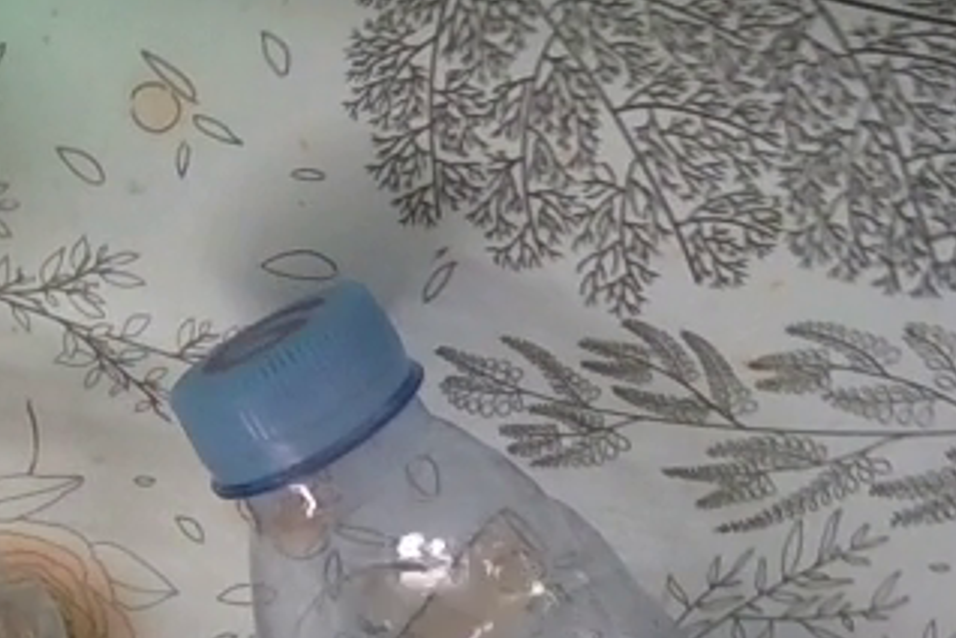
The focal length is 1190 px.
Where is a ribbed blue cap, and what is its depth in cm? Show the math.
Pixel: (296, 389)
Opposite edges: (192, 447), (398, 335)
Apparent size = √((398 − 192)² + (447 − 335)²) = 234 px
Real size ≈ 3.0 cm
Depth = focal length × real size / apparent size = 1190 × 3.0 / 234 = 15.3 cm
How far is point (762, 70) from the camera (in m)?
0.171
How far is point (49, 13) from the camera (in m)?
0.170
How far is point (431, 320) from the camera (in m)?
0.183
